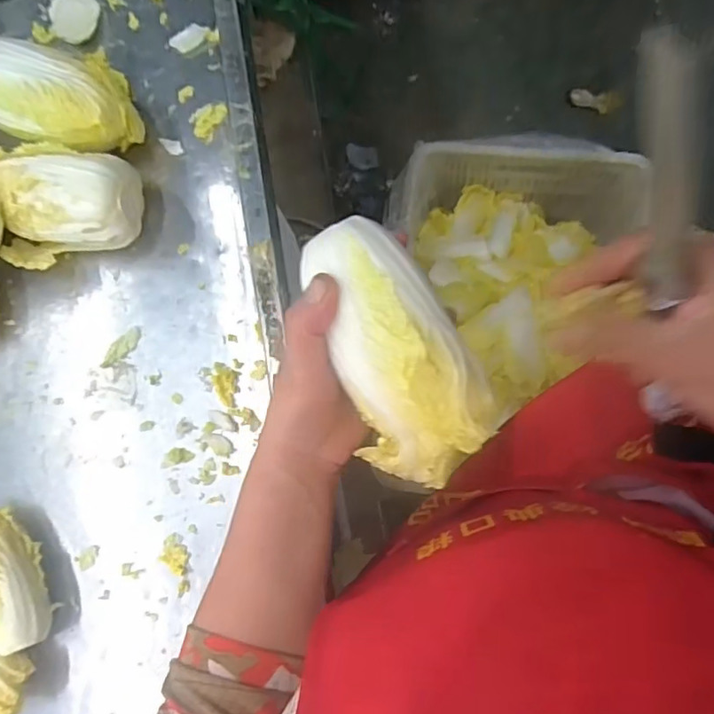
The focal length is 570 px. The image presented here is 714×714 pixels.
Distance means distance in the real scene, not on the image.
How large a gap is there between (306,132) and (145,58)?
1.988 ft

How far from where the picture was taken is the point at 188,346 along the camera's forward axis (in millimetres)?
510

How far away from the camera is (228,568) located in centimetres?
32.7

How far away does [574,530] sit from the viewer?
0.278 m

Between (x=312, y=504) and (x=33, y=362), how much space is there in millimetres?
350

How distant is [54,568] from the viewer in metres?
0.496

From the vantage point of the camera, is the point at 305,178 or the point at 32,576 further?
the point at 305,178

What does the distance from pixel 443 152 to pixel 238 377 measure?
735mm

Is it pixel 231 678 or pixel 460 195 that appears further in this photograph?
pixel 460 195

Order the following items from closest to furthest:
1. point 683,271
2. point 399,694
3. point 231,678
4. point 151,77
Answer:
point 399,694 → point 683,271 → point 231,678 → point 151,77

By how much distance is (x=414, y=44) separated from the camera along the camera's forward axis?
1.542m

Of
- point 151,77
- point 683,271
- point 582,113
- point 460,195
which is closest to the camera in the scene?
point 683,271

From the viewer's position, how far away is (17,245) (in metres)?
0.555

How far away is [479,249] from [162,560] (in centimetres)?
77.3

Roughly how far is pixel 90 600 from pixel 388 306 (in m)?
0.400

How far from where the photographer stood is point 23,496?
0.515 m

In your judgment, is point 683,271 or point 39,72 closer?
point 683,271

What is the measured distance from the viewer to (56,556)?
0.499 m

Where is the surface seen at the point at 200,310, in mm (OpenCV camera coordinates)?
(-136, -37, 515)

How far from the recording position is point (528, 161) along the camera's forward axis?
41.19 inches

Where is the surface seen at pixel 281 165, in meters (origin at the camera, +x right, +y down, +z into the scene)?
(-0.139, -0.352, 1.138)

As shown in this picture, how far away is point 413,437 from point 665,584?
137mm

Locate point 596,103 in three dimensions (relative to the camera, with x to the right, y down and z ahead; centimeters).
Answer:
(53.6, -55.4, 132.3)
